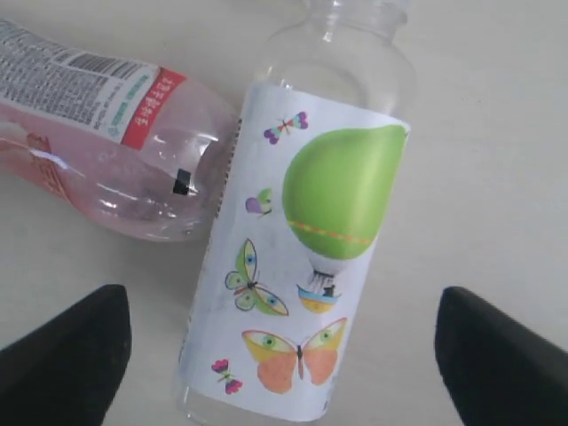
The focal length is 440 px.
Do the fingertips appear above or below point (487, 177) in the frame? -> The fingertips appear below point (487, 177) in the frame.
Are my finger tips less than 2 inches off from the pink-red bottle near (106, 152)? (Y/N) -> N
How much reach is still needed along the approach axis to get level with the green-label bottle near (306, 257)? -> 0.032 metres ahead.
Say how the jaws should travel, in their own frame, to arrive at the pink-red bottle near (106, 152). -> You'd move 0.062 metres left, 0.034 metres up and 0.049 metres forward.
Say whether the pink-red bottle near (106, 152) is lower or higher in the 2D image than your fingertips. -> In the 2D image, the pink-red bottle near (106, 152) appears higher than the fingertips.
